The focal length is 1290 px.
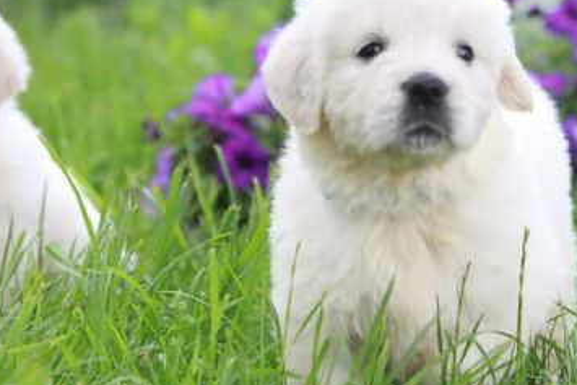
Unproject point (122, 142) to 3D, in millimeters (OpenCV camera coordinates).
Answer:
(-619, -188, 4847)

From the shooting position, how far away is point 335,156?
2732mm

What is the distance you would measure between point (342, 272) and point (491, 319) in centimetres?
32

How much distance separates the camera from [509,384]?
2642 millimetres

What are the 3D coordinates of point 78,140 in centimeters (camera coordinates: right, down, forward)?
(-75, -19, 461)

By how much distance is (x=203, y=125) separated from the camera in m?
4.37

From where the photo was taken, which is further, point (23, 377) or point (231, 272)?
point (231, 272)

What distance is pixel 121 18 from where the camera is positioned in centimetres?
864

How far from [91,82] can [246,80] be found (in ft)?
3.21

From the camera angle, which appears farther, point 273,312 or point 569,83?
point 569,83

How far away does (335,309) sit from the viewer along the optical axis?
2622 millimetres

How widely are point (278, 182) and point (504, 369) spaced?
68 centimetres

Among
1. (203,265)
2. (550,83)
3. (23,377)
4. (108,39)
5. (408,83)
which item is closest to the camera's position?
(23,377)

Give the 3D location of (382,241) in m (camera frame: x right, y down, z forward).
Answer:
(0.20, 0.10, 2.68)

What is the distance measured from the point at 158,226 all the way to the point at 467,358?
0.98m

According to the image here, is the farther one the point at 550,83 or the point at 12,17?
the point at 12,17

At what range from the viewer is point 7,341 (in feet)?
7.92

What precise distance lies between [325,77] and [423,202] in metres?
0.33

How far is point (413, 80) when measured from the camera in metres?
2.53

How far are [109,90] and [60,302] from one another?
314cm

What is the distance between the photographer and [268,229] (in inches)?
121

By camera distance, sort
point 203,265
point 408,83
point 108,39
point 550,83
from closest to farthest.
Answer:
point 408,83 < point 203,265 < point 550,83 < point 108,39

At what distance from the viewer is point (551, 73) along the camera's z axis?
4.93 metres
